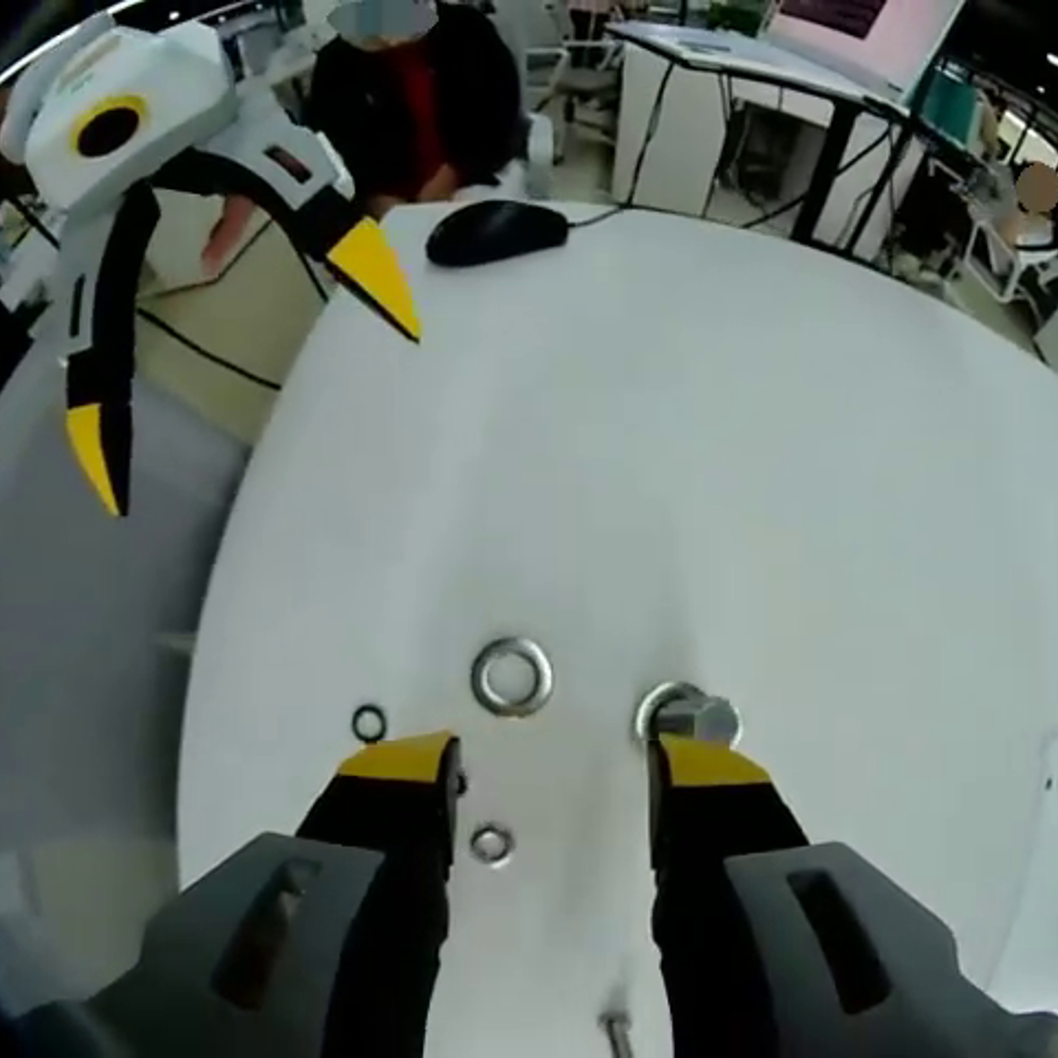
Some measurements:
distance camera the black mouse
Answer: Roughly 28.8cm.
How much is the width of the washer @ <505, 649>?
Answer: Roughly 3.5cm.
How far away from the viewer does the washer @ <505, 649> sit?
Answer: Roughly 20.3cm.
